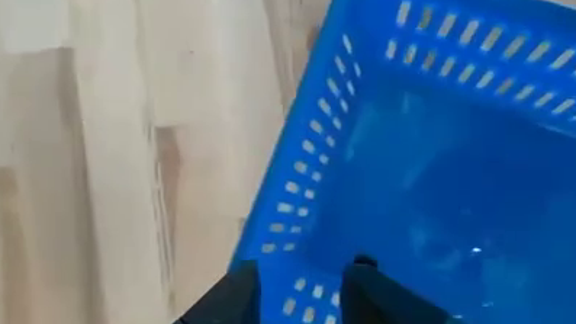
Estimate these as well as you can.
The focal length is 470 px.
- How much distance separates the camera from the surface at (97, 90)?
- around 0.288 meters
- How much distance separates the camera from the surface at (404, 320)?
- around 0.074 meters
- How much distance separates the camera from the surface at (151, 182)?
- around 0.287 meters
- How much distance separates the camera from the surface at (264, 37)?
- around 0.304 meters
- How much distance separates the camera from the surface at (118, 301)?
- around 0.278 meters
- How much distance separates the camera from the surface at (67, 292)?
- around 0.275 meters
